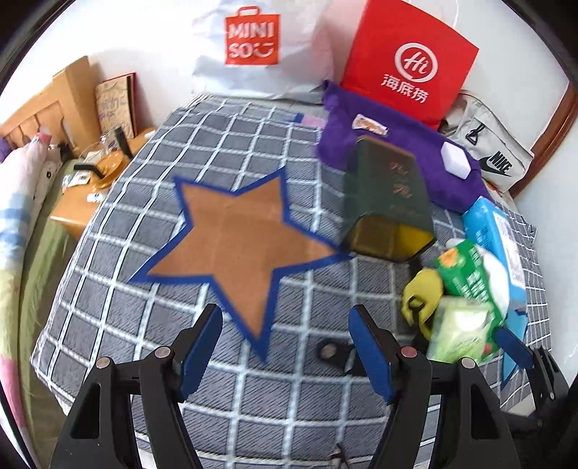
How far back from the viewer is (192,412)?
0.123 m

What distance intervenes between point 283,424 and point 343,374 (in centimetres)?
6.3

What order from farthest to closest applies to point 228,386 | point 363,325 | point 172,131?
point 172,131 > point 228,386 > point 363,325

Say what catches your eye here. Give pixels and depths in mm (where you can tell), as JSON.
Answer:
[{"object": "tin box", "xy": [388, 201], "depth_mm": 166}, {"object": "bedside table", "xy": [83, 201]}, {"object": "light green pack", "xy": [461, 330], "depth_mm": 128}, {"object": "brown star", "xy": [238, 237], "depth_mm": 197}]

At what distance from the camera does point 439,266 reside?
177mm

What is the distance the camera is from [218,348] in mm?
153

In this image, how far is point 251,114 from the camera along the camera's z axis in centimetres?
29.3

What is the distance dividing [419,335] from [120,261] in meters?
0.277

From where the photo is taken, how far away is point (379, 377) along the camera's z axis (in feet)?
0.226

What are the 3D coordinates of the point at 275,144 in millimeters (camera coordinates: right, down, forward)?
(-13, -139, 266)

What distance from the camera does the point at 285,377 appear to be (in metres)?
0.151

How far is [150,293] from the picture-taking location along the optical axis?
159 millimetres

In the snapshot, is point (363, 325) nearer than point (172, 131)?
Yes

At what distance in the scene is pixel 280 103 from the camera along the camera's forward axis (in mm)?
320

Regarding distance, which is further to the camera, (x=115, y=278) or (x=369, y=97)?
(x=369, y=97)

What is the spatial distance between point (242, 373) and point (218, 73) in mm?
417

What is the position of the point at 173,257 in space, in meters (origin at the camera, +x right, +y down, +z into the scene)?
(-0.098, 0.006, 0.178)

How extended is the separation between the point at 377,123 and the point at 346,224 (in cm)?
27.3
